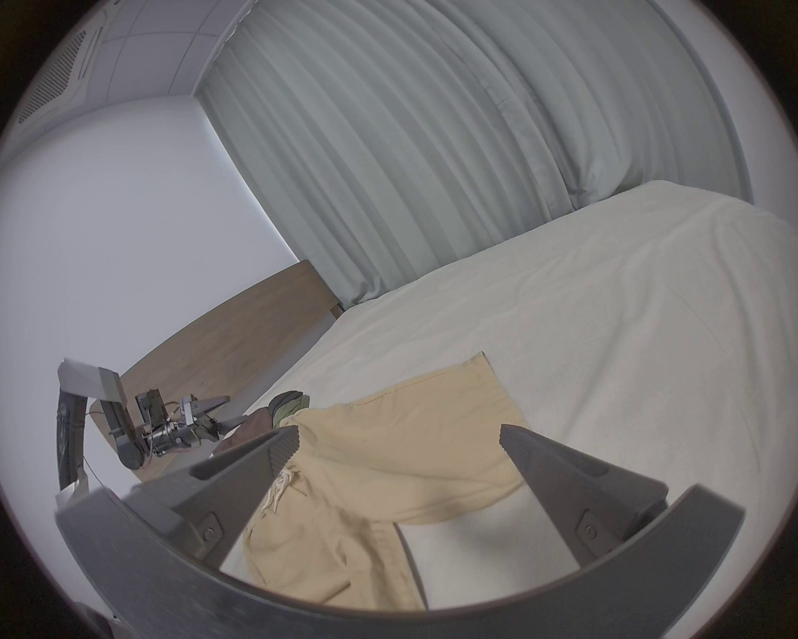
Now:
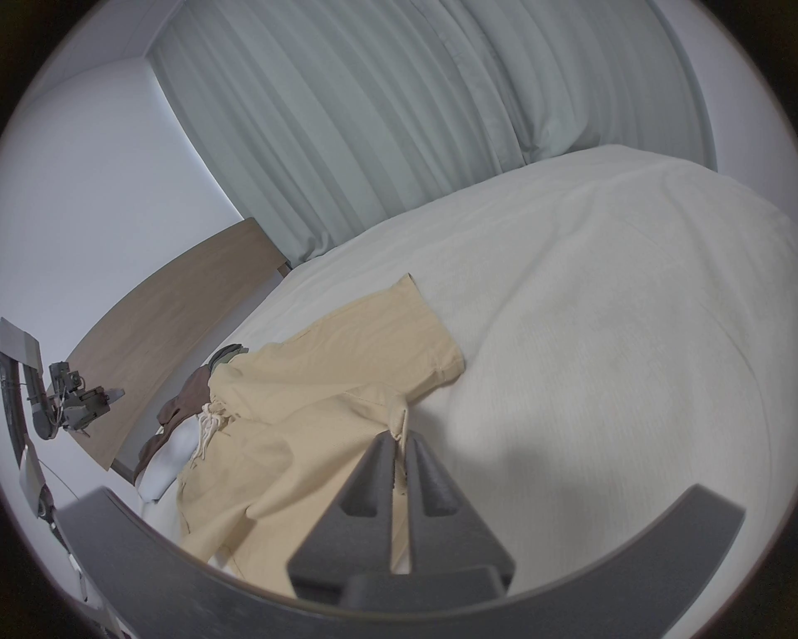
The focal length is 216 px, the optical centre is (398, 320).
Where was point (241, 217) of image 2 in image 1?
[296, 259]
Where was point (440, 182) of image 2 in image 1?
[490, 230]
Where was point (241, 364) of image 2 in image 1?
[310, 421]
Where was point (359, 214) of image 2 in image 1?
[411, 261]
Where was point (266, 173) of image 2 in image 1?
[321, 219]
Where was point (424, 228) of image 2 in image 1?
[484, 287]
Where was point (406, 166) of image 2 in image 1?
[457, 215]
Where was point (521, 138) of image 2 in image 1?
[568, 182]
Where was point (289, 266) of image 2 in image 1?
[342, 307]
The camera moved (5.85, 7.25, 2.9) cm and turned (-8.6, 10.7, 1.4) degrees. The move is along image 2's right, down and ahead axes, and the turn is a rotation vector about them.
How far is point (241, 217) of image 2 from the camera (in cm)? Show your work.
Same point in image 1: (296, 259)
Lens distortion: too large to triangulate
Depth: about 115.2 cm
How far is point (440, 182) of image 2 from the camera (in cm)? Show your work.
Same point in image 1: (490, 230)
Lens distortion: too large to triangulate
Depth: about 90.6 cm
